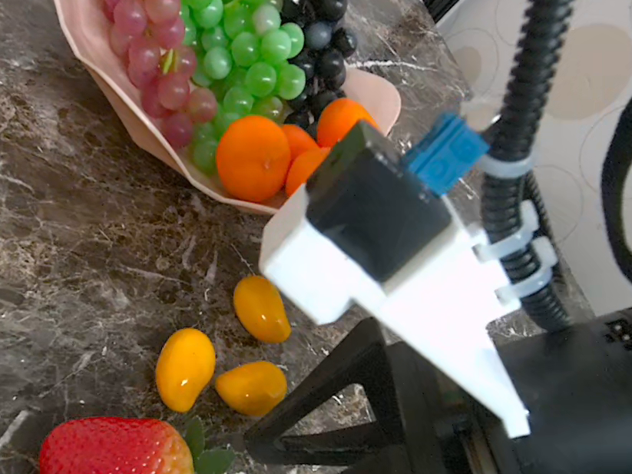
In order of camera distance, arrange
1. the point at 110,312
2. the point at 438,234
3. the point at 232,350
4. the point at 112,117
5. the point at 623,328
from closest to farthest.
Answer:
the point at 438,234 < the point at 623,328 < the point at 110,312 < the point at 232,350 < the point at 112,117

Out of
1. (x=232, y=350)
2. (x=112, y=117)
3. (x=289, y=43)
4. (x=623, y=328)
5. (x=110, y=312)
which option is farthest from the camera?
(x=289, y=43)

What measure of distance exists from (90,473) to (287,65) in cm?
25.3

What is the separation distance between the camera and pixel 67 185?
253mm

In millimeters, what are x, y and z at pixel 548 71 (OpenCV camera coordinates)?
(54, -36, 148)

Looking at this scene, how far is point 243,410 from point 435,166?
0.15m

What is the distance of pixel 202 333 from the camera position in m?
0.24

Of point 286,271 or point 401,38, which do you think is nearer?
point 286,271

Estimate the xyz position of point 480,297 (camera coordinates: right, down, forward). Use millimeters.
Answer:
(47, 18, 170)

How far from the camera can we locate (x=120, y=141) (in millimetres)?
294

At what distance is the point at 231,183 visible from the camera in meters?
0.29

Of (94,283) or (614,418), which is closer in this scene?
(614,418)

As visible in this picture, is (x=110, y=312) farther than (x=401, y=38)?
No

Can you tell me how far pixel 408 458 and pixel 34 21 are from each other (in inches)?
11.65

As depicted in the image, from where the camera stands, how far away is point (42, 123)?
0.26 meters

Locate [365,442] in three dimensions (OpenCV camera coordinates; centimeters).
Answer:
(2.1, 8.7, 23.4)

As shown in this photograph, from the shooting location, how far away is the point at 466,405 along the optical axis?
17.3 cm

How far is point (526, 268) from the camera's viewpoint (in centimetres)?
16.8

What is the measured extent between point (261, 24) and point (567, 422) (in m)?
0.26

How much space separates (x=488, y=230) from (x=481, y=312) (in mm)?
24

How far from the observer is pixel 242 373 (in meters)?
0.25

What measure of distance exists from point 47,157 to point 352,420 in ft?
0.73

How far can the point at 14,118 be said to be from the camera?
0.25 meters
